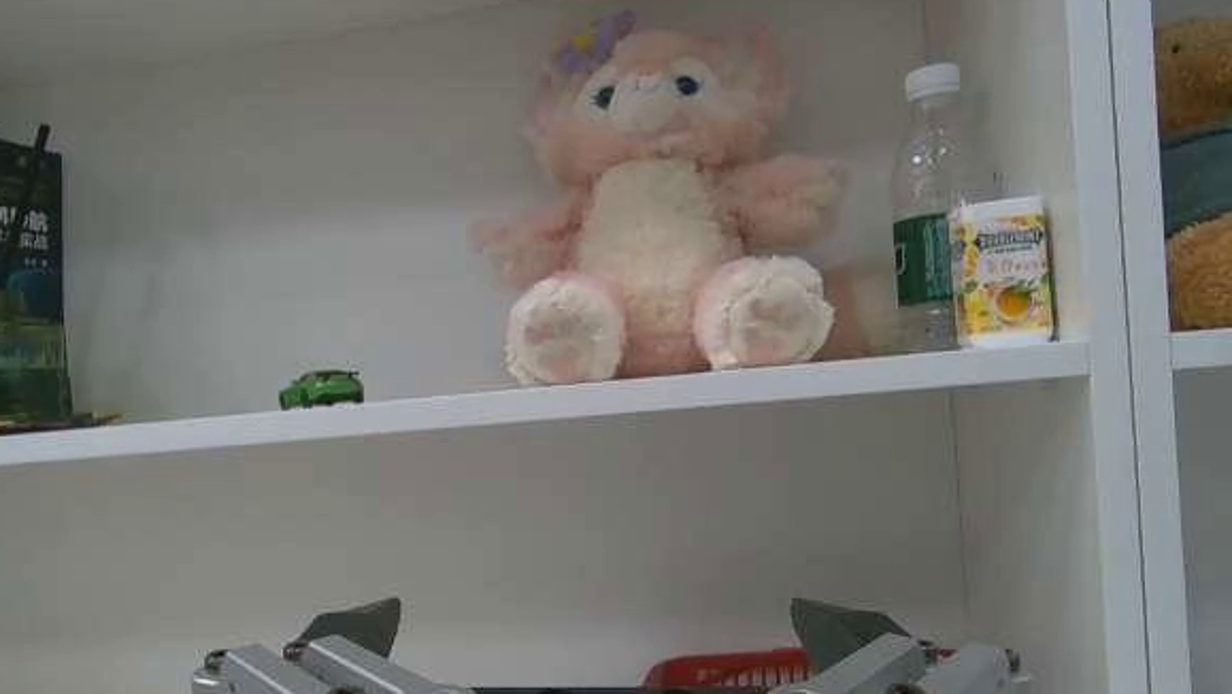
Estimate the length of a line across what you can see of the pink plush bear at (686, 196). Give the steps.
Actual size ≈ 20.0 cm
Edge pixels: (543, 209), (842, 183)
Size in pixels = √((842 - 543)² + (209 - 183)²) = 300 px
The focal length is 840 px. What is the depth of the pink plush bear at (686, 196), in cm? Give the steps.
Depth = focal length · actual size / size in pixels = 840 · 20.0 / 300 = 56.0 cm
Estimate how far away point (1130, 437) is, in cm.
41.4
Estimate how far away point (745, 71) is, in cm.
58.6
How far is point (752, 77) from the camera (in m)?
0.585
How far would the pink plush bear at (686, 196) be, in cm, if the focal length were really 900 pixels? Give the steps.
Depth = focal length · actual size / size in pixels = 900 · 20.0 / 300 = 60.0 cm
